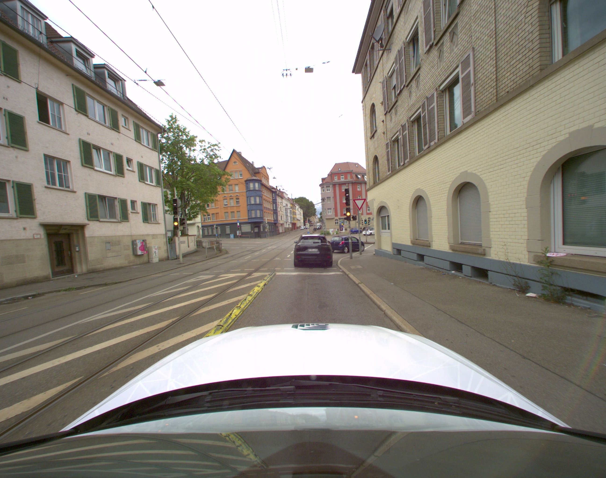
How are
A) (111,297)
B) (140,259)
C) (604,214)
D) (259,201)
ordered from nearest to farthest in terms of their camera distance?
1. (604,214)
2. (111,297)
3. (140,259)
4. (259,201)

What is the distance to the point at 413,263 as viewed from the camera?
953 cm

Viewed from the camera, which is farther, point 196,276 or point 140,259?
point 140,259

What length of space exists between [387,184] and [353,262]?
4.55 meters

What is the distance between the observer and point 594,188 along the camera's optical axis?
3.66m

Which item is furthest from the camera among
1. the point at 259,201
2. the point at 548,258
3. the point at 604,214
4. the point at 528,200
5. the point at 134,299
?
the point at 259,201

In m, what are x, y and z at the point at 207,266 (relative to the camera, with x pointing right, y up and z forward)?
(-5.77, -1.66, 13.14)

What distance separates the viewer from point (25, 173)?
9.92m

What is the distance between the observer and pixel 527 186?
174 inches

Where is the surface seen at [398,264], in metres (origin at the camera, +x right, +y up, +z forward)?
(4.06, -1.16, 10.05)

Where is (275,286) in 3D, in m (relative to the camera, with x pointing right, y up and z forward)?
(-1.01, -1.50, 7.13)

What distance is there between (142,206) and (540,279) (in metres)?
20.9

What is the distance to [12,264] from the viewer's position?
363 inches

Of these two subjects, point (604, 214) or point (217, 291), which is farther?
point (217, 291)

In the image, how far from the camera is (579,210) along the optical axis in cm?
393

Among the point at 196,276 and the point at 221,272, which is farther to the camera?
the point at 221,272

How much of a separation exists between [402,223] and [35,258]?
16.5 meters

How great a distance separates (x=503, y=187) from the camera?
16.5 ft

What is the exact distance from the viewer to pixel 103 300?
6.42 meters

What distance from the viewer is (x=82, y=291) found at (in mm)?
8108

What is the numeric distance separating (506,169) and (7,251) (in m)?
17.1

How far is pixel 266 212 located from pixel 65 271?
5325 centimetres

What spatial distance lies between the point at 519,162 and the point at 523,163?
10 centimetres
